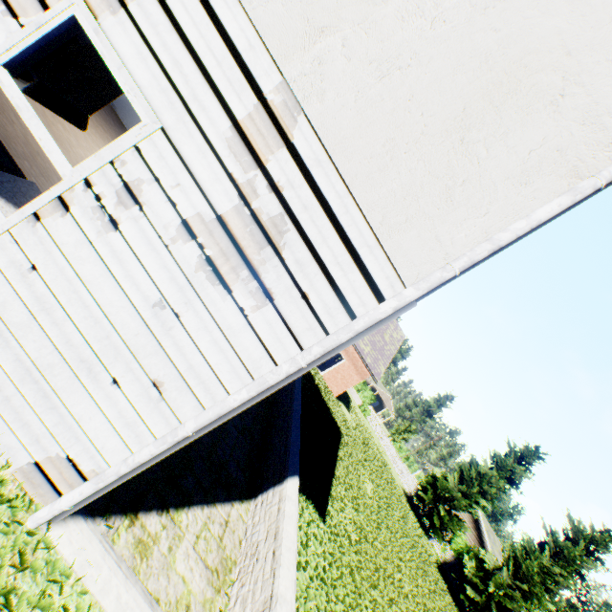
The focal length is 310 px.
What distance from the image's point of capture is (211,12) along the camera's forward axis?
7.03 feet

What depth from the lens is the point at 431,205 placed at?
2289 mm

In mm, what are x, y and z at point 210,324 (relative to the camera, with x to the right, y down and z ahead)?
(-740, 145, 2379)

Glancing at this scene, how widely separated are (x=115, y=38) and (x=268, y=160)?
52.9 inches

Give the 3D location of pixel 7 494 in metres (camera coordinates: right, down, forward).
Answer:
(-2.35, 1.48, 2.40)

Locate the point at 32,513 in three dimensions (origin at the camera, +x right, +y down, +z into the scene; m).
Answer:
(-2.22, 1.68, 2.49)

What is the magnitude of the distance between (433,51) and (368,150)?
2.66 feet

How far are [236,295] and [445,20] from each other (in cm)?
246

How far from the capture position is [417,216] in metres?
2.30

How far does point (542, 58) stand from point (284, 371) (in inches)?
115

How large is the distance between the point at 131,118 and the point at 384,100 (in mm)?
13124

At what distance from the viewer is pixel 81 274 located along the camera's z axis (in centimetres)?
233

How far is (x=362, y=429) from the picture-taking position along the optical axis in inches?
1054

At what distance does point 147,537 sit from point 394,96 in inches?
186

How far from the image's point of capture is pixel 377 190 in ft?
7.47

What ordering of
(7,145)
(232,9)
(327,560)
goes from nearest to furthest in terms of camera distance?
(232,9) < (7,145) < (327,560)

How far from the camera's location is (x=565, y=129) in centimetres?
224

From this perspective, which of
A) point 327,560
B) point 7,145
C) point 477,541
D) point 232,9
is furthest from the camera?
point 477,541

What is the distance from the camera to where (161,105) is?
2205 millimetres

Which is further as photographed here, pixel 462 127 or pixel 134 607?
pixel 134 607

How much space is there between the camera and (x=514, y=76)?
7.21 ft

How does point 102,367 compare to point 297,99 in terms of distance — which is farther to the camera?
point 102,367

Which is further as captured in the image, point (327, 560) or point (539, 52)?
point (327, 560)
